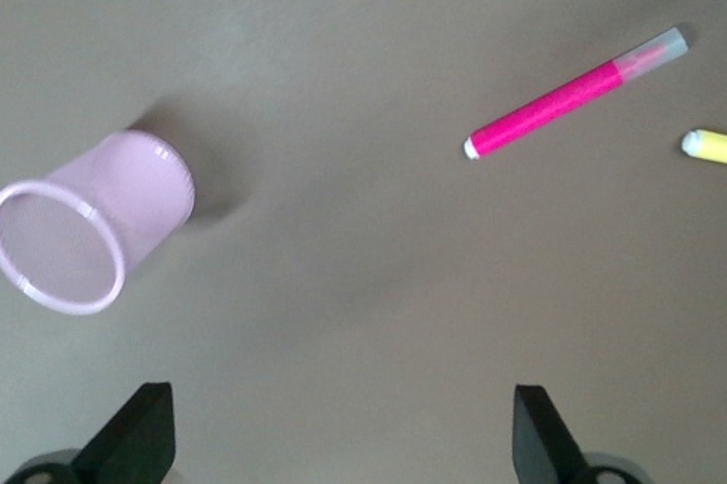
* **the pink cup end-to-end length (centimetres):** 12.9
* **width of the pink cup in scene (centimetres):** 7.3
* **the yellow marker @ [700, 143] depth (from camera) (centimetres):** 32.8
